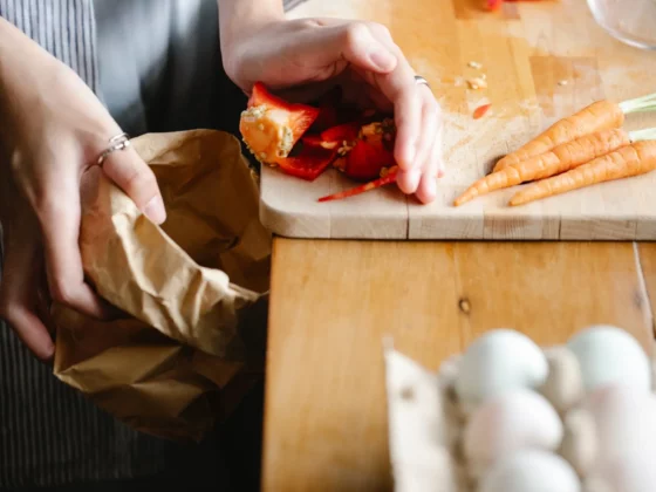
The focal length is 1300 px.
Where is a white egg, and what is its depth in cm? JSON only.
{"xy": [510, 428], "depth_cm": 67.6}
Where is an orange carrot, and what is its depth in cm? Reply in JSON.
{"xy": [549, 163], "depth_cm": 95.5}
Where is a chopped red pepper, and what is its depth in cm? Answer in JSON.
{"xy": [273, 124], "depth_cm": 93.9}
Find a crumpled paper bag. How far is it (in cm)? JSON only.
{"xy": [171, 289], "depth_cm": 88.2}
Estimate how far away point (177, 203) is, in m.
1.00
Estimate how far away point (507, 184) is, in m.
0.94
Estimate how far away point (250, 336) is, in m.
0.93
